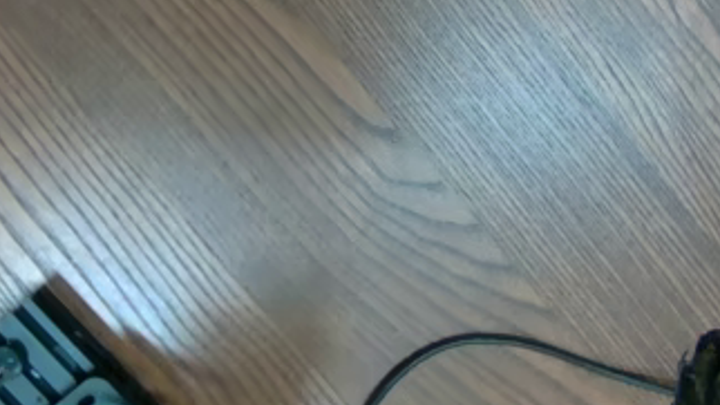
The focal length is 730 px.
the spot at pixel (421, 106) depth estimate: 383 millimetres.
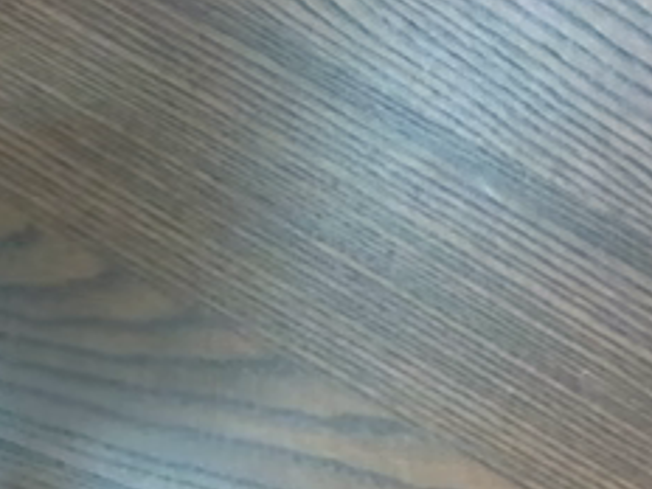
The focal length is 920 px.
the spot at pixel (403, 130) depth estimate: 307 millimetres.
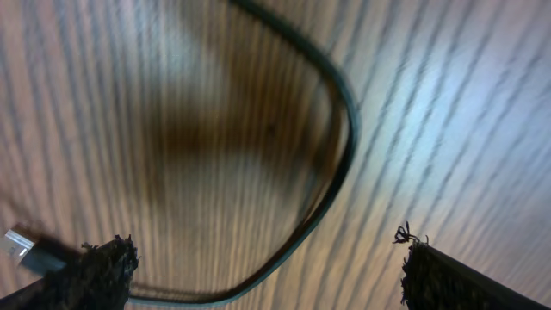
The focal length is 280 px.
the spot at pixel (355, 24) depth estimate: 90 millimetres.
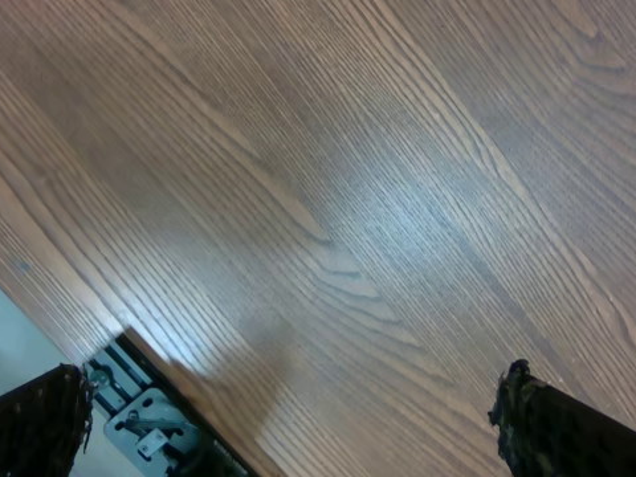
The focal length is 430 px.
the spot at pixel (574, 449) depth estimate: 75 millimetres.
